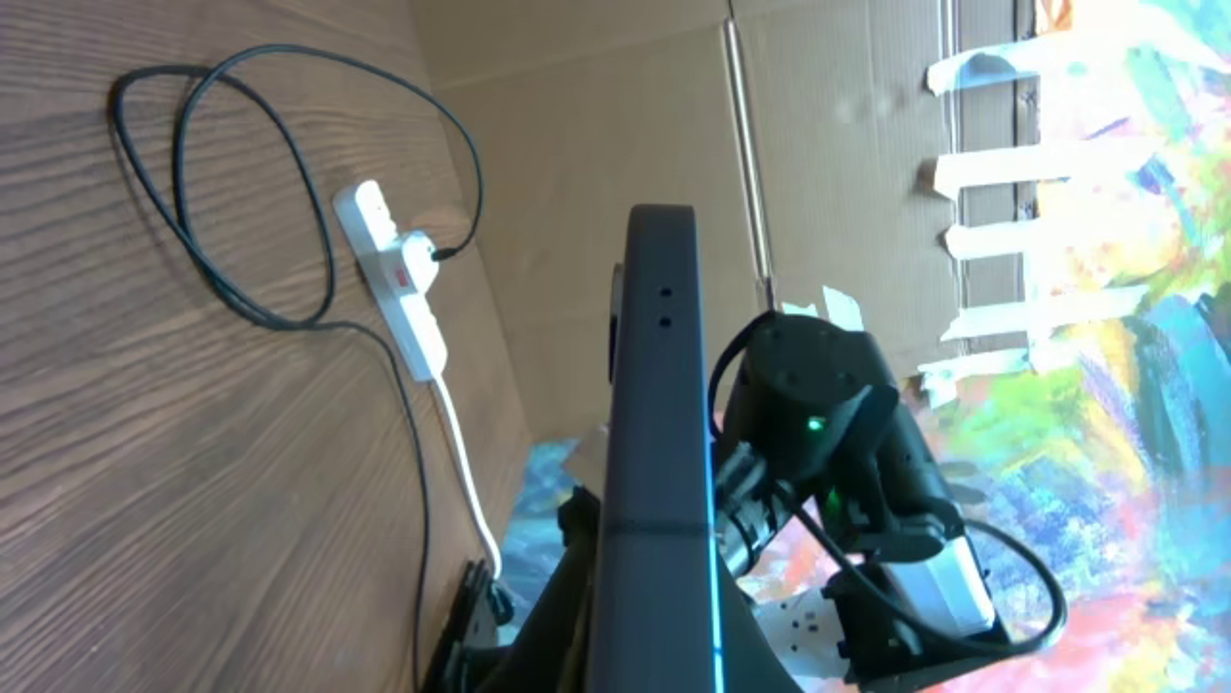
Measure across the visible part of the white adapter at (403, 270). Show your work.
Real span ≈ 20.6 cm
Edges: (363, 182), (445, 360)
Span in the image = √((445 - 363)² + (360 - 182)²) = 196 px
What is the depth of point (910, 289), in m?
1.027
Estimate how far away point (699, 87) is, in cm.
92.3
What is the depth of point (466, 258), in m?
0.935
